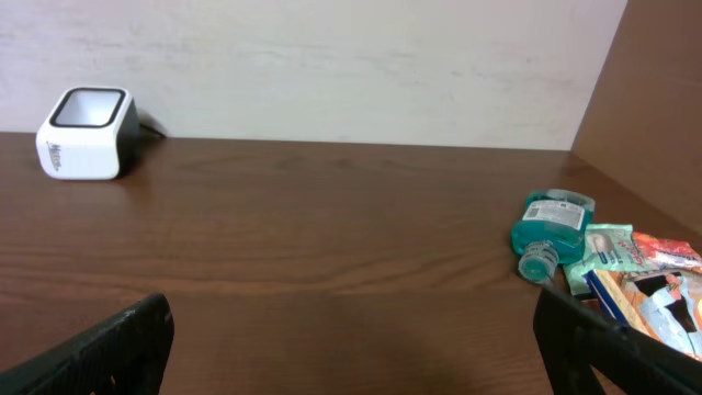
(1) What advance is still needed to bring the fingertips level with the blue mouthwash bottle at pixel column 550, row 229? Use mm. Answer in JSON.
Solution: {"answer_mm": 262}
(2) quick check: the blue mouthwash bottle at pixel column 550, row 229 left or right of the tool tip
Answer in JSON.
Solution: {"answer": "right"}
